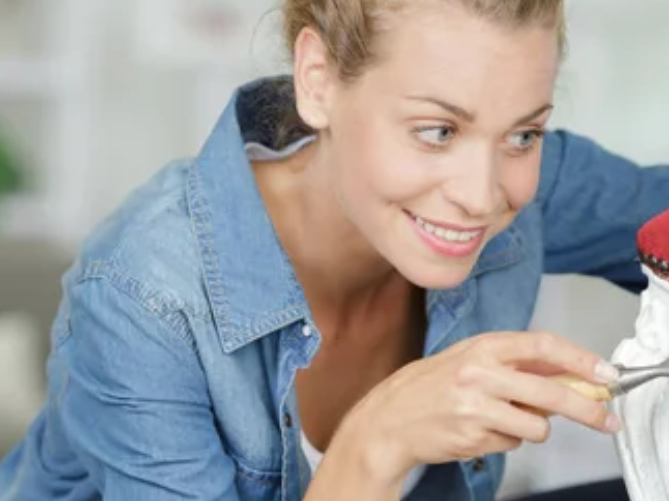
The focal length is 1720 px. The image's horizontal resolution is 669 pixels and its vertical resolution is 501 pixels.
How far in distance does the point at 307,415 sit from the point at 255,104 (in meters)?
0.30

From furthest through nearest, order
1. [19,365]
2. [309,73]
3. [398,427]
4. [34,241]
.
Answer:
[34,241] > [19,365] > [309,73] > [398,427]

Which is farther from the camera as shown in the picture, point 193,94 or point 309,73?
point 193,94

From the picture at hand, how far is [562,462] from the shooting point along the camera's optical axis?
349cm

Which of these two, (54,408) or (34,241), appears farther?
(34,241)

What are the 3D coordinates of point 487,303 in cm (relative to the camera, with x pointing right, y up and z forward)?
(15, -5, 164)

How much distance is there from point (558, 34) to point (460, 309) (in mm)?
309

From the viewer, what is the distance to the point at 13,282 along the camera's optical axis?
12.0 feet

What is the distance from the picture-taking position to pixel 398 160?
1.33m

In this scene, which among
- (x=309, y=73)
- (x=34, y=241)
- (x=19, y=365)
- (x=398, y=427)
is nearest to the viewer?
(x=398, y=427)

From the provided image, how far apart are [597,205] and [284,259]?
0.40 metres

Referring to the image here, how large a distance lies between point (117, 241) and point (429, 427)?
44 cm

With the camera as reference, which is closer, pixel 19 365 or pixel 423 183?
pixel 423 183

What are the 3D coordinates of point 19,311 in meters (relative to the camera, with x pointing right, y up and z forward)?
(-0.66, -0.13, 3.65)

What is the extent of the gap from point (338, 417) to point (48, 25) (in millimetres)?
2904

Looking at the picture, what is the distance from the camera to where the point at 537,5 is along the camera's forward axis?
4.47ft

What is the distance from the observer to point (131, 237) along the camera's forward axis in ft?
4.80

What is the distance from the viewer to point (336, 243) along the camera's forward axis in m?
1.59

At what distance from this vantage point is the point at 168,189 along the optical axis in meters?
1.54

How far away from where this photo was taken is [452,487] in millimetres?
1635

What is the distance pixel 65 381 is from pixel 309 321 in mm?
233

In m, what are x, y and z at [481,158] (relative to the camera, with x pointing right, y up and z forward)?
(0.11, 0.07, 1.31)

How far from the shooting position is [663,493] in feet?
4.00
